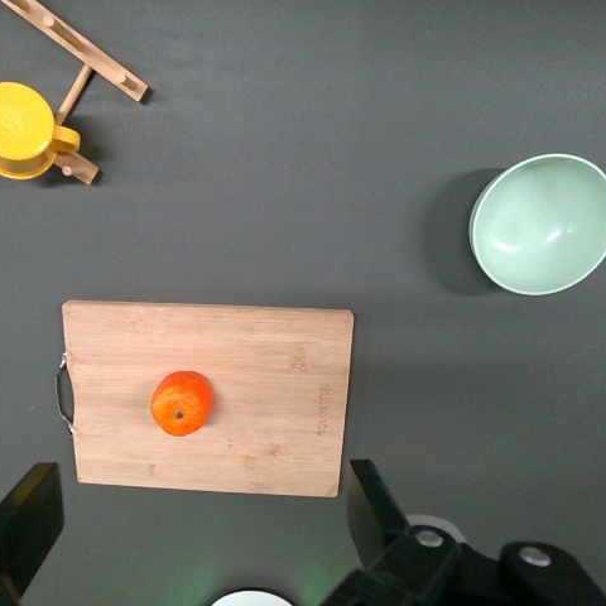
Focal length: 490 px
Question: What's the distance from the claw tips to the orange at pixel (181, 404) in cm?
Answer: about 36.8 centimetres

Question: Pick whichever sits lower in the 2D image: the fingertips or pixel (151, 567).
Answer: pixel (151, 567)

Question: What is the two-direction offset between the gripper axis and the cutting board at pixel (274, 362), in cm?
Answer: 5.2 centimetres to the right / 3.6 centimetres down

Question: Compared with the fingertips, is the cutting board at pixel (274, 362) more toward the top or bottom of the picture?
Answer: top

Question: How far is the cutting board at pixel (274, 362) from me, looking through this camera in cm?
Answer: about 56.5 centimetres

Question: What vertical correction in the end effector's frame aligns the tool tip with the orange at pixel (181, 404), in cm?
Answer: 7.3 centimetres down

